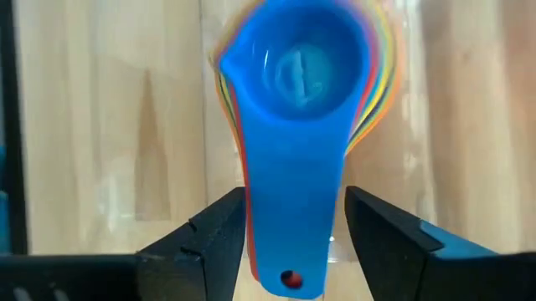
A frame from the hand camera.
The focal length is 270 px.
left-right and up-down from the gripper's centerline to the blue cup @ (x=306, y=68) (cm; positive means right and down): +0.1, -4.9
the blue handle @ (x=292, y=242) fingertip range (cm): 1.8
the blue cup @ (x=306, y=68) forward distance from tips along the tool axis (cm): 1.0
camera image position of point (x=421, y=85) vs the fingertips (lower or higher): higher
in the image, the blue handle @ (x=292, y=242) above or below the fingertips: below
